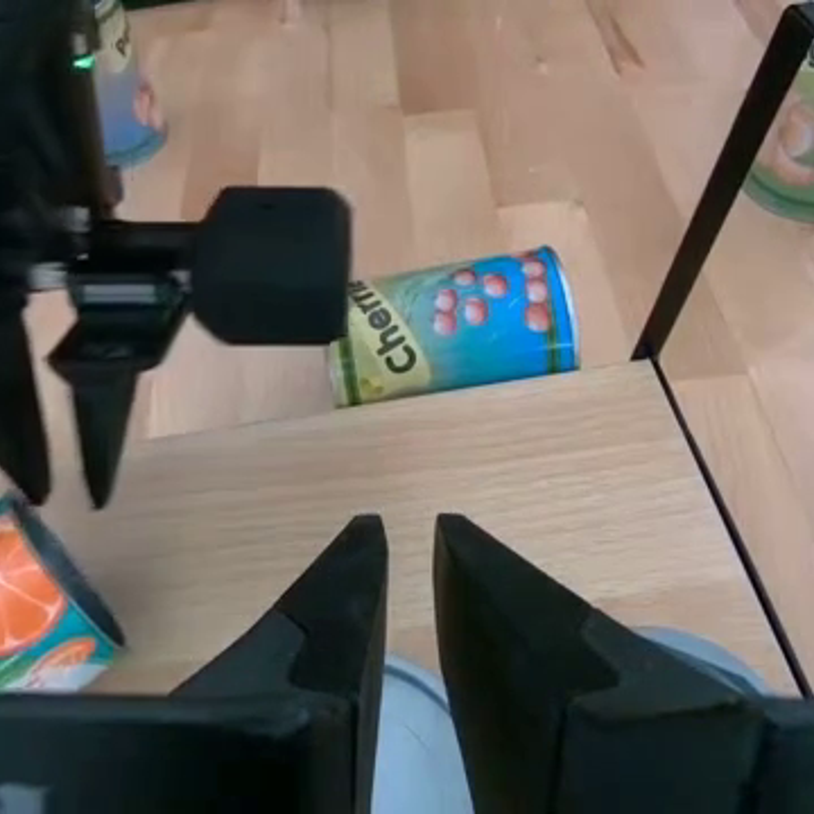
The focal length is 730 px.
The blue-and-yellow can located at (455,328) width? ~5.2cm.
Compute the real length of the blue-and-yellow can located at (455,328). ~9.4cm.
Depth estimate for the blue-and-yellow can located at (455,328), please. ~28.7cm.
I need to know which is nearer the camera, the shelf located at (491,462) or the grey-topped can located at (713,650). The grey-topped can.
